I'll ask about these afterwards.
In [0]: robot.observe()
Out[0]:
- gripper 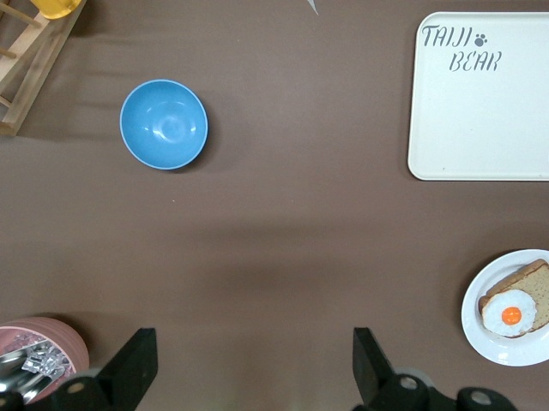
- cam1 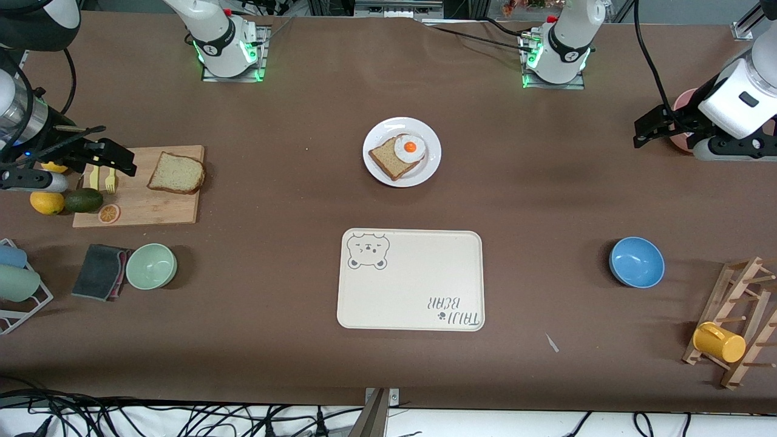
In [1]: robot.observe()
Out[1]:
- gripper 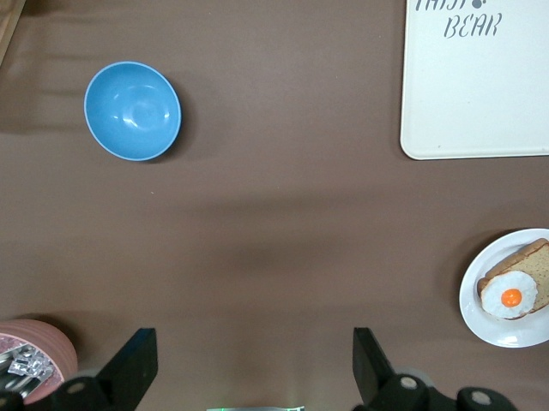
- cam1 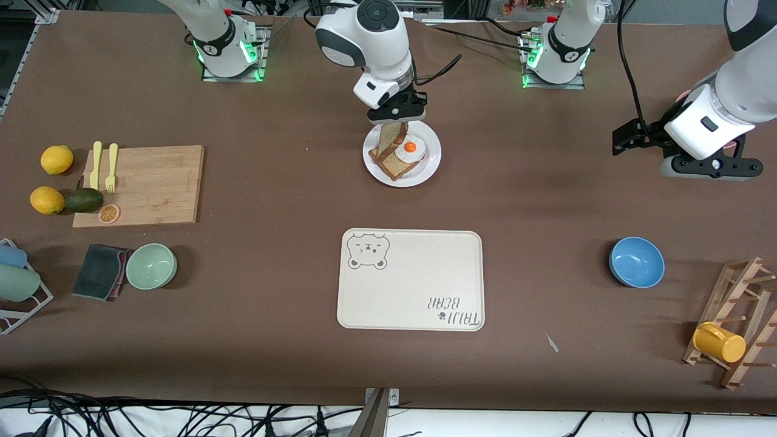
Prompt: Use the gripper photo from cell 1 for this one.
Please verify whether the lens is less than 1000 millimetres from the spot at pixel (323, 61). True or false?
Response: true

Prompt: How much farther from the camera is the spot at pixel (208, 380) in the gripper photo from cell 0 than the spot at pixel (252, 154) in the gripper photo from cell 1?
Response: 109 millimetres

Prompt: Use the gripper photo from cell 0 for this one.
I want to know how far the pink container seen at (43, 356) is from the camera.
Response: 595 millimetres

